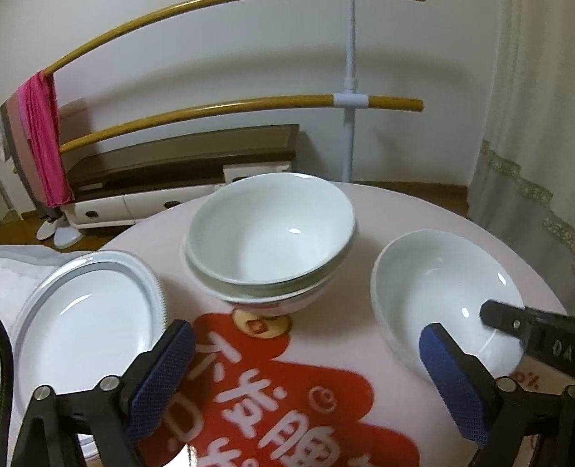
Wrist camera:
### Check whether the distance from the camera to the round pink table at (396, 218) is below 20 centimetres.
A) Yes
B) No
B

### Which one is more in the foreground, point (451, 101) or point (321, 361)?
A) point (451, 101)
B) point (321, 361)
B

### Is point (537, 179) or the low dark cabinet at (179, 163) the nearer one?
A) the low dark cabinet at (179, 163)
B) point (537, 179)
B

